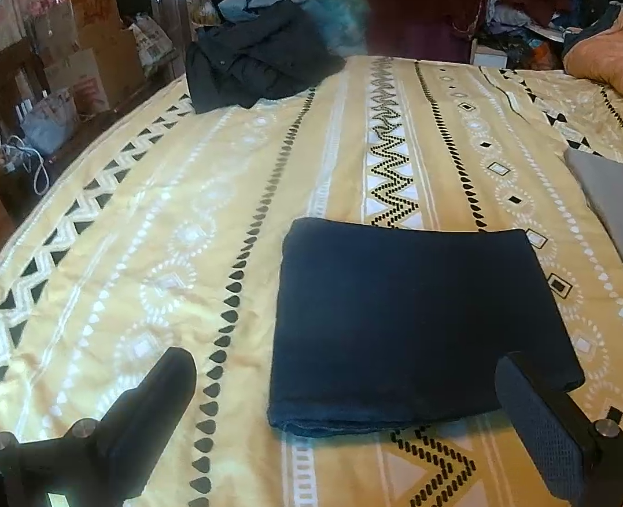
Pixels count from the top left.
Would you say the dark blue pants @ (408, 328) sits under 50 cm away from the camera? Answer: yes
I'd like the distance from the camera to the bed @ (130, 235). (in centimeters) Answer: 51.5 cm
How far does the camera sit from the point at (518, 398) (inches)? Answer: 3.5 in
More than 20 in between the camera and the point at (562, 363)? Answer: no
